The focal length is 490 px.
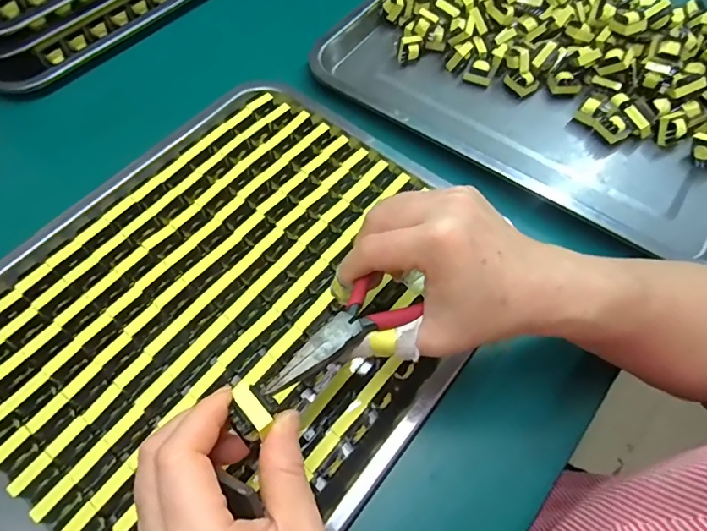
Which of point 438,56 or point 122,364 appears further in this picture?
point 438,56

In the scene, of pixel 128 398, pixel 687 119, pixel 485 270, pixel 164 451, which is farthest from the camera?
pixel 687 119

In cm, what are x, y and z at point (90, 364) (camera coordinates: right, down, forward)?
(-16.7, 6.2, 31.1)

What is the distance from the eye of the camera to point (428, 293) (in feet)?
0.789

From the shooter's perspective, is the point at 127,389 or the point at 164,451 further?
the point at 127,389

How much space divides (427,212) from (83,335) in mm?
238

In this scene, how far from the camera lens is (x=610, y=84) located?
0.444 meters

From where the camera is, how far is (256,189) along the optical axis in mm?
378

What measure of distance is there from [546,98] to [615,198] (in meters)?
0.119

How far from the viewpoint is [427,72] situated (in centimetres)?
47.3

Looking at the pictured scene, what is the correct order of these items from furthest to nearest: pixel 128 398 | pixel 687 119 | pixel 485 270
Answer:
pixel 687 119
pixel 128 398
pixel 485 270

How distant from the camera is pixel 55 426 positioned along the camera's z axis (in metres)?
0.295

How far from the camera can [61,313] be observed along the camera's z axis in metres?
0.325

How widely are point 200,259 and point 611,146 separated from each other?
0.358 metres

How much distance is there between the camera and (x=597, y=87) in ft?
1.472

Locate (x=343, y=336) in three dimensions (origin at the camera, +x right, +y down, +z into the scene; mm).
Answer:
(-5, 34, 238)

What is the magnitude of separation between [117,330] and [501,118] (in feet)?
1.192

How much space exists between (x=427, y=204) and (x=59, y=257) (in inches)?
10.44

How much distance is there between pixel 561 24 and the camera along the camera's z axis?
451mm

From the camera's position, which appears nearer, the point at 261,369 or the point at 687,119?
the point at 261,369

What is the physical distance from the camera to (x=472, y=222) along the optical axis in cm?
23.5

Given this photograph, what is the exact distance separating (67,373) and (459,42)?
0.426 metres

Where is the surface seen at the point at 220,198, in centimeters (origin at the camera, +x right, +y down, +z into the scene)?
(-10.4, -5.3, 37.9)
